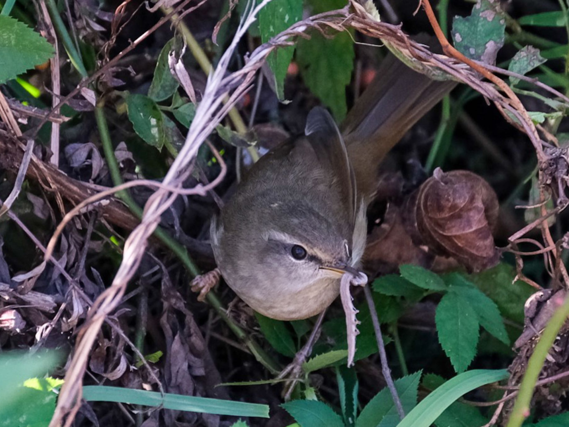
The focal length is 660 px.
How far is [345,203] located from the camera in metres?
3.29

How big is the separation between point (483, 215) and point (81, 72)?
6.38 ft

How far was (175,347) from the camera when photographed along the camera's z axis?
2805 millimetres

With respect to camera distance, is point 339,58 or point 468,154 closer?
point 339,58

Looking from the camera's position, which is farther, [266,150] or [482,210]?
[266,150]

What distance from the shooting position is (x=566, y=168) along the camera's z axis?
2.36m

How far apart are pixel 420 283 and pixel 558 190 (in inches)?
25.4

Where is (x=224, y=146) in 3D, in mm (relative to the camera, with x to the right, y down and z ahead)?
(-328, -367, 3591)

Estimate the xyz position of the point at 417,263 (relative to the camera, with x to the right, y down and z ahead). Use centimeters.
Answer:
(68, 25, 335)

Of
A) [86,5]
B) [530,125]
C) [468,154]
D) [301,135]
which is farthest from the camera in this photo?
[468,154]

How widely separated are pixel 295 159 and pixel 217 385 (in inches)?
46.8

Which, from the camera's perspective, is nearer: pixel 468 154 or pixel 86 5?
pixel 86 5

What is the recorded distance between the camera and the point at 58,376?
2547 millimetres

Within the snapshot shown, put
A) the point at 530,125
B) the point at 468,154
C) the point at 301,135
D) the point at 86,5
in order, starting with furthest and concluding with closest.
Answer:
the point at 468,154
the point at 301,135
the point at 86,5
the point at 530,125

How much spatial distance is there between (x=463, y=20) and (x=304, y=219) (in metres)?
1.04

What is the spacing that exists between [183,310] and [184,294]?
208mm

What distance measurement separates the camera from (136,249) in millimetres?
1558

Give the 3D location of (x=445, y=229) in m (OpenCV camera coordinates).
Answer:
(0.78, 0.08, 3.19)

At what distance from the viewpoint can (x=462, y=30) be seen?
2602 mm

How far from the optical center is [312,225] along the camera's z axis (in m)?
2.83

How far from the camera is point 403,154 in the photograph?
12.8ft

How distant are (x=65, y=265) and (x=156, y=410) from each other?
0.69 metres

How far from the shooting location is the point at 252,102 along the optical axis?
370 cm
